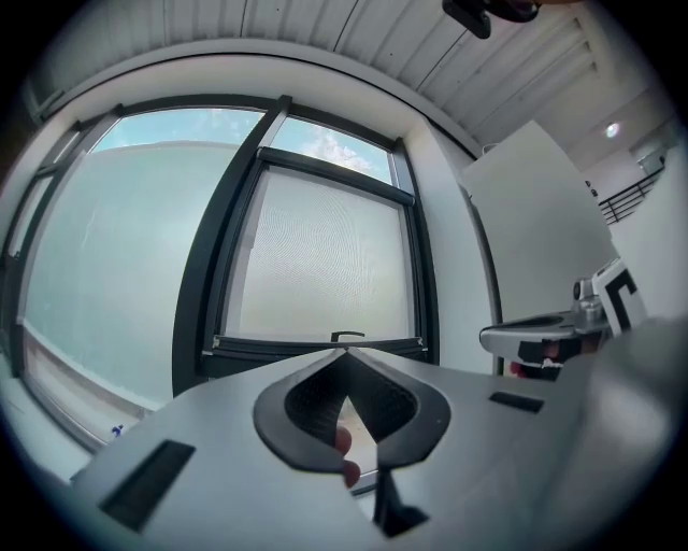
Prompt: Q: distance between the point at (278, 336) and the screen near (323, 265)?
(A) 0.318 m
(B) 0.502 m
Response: A

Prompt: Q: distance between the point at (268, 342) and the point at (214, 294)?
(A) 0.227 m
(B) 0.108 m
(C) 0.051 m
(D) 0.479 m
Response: A

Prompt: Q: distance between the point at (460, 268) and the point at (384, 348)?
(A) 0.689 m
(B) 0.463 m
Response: B

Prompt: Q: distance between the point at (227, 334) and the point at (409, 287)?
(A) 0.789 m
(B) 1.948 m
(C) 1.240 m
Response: A

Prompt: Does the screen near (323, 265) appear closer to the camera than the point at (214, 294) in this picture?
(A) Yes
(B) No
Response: B

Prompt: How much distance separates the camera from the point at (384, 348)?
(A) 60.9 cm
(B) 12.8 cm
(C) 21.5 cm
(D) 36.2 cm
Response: A

